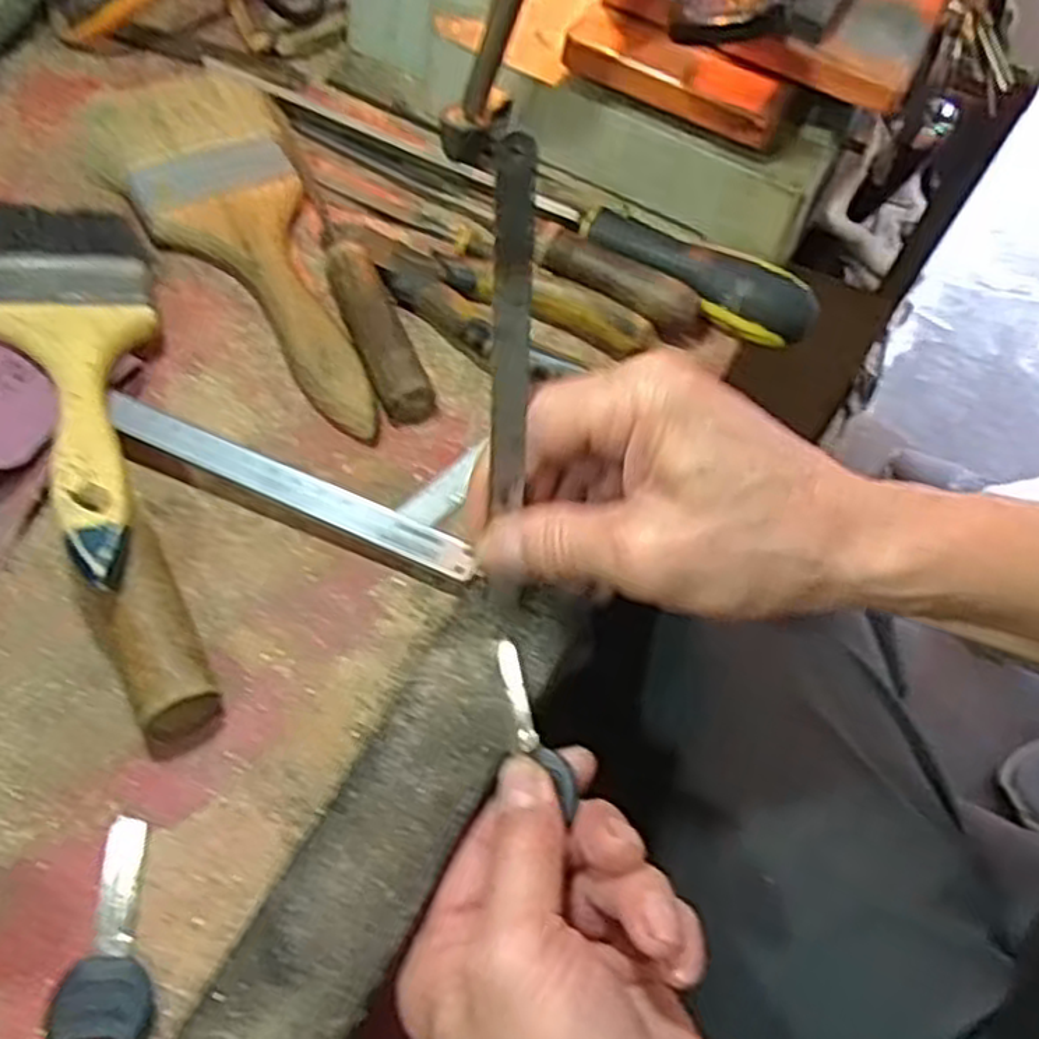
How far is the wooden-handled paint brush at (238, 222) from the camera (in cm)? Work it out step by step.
Edge pixels: (98, 100), (379, 433)
Physical size across the line of sight ≈ 18.7 cm
Apparent size = √((379 − 98)² + (433 − 100)²) = 436 px
Focal length ≈ 960 px
Distance = focal length × physical size / apparent size = 960 × 18.7 / 436 = 41.2 cm
